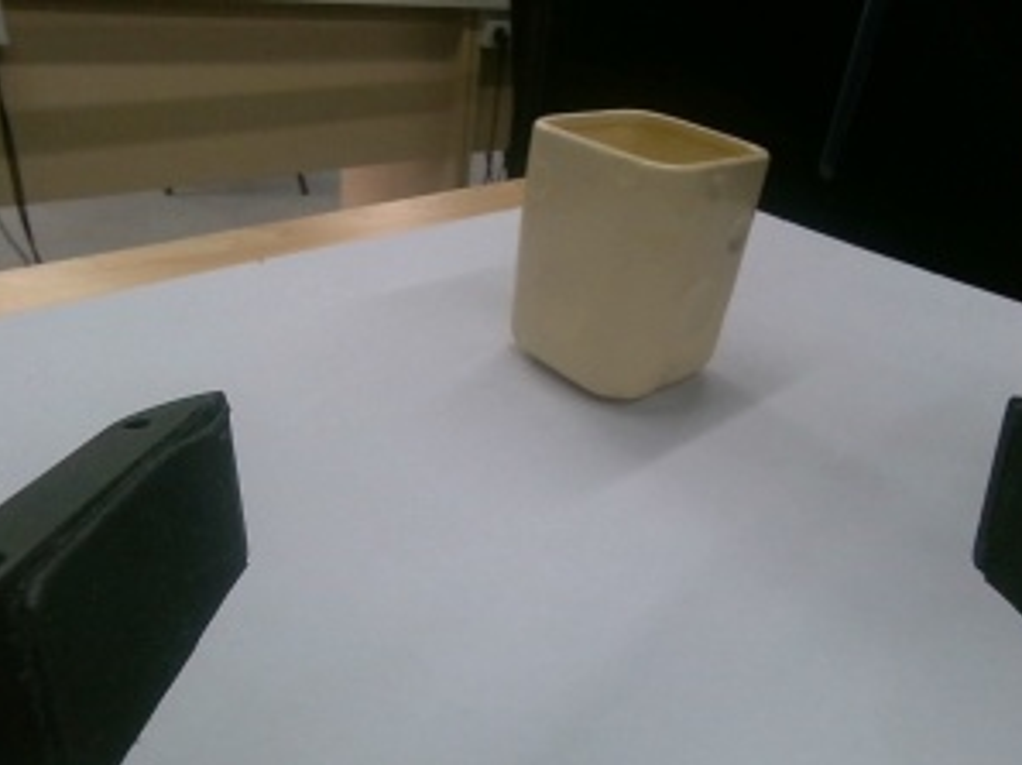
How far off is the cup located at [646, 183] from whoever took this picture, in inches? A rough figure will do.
Approximately 11 inches
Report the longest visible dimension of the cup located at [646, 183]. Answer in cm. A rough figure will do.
Approximately 14 centimetres
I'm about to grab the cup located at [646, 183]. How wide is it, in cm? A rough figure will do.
Approximately 10 centimetres
